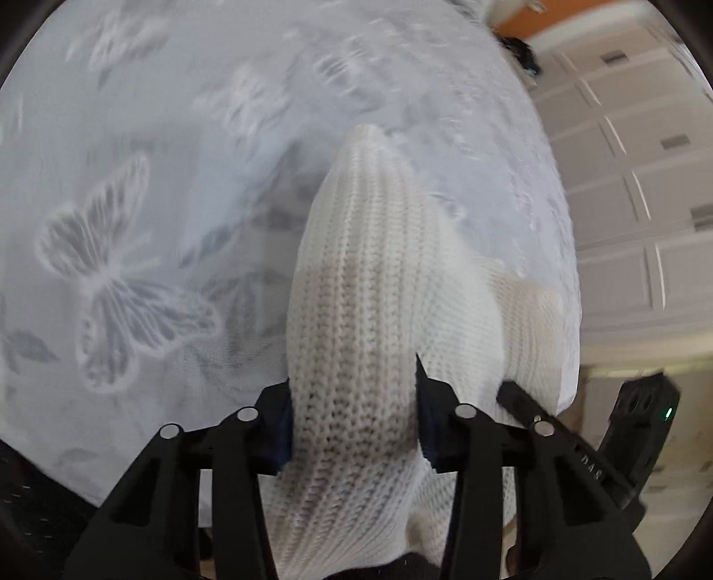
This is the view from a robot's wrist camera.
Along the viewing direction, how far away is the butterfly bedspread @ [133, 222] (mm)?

118 millimeters from the camera.

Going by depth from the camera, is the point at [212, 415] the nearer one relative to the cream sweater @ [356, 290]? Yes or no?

No

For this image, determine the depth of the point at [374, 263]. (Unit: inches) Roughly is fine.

4 inches.

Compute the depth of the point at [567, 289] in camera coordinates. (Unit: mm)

The depth is 487 millimeters.

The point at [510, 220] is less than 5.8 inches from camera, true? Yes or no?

No

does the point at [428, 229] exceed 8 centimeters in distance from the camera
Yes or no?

Yes

